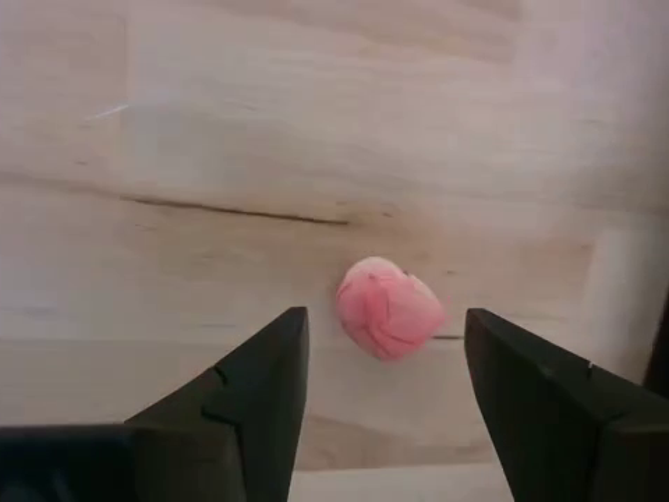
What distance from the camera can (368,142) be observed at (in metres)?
0.13

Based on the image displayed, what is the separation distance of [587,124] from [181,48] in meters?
0.12

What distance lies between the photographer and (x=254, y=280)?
131 millimetres

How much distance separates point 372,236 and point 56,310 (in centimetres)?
8.9

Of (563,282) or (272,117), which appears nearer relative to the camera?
(272,117)

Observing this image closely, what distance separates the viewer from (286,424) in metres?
0.08

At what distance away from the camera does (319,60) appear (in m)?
0.12

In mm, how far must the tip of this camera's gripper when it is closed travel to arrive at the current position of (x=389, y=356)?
26

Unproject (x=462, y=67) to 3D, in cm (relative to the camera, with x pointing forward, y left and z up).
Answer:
(12.8, -3.7, 5.2)

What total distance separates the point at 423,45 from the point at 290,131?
0.04m

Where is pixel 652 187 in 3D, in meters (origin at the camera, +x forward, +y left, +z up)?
(0.148, -0.109, 0.022)

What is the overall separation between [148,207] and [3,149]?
3.5 cm

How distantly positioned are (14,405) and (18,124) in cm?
7.5

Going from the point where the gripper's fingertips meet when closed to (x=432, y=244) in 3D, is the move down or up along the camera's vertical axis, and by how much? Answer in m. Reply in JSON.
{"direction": "up", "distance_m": 0.020}

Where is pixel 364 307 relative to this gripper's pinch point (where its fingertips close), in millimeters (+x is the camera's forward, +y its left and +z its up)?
(19, 7, 3)

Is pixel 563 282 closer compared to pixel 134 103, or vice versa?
pixel 134 103

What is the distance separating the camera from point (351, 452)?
5.97 inches

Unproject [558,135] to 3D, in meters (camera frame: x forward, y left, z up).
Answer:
(0.138, -0.070, 0.036)

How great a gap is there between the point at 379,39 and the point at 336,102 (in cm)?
2.0

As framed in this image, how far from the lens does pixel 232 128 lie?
0.396 feet

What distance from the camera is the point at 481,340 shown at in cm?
9.7

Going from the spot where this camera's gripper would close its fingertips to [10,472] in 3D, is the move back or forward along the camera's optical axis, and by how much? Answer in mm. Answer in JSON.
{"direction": "back", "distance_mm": 72}

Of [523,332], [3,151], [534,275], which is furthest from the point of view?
[534,275]

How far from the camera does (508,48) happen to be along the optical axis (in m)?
0.13

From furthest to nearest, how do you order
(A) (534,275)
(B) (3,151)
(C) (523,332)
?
(A) (534,275)
(B) (3,151)
(C) (523,332)

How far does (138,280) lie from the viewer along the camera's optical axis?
0.412ft

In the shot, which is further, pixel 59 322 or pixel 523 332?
pixel 59 322
